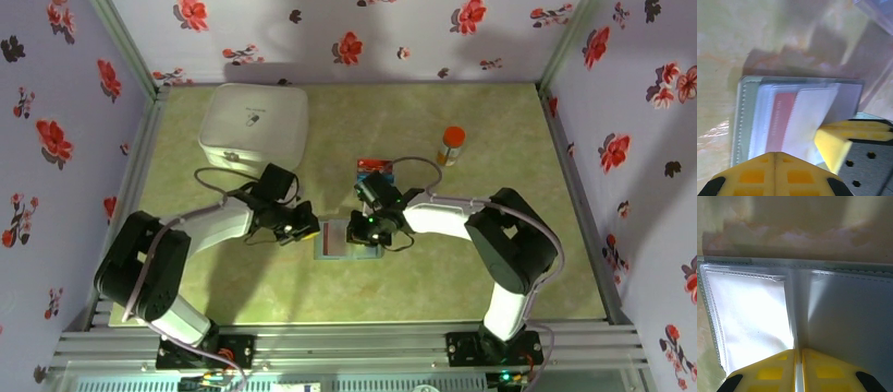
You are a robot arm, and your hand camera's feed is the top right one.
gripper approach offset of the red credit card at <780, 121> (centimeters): 3.2
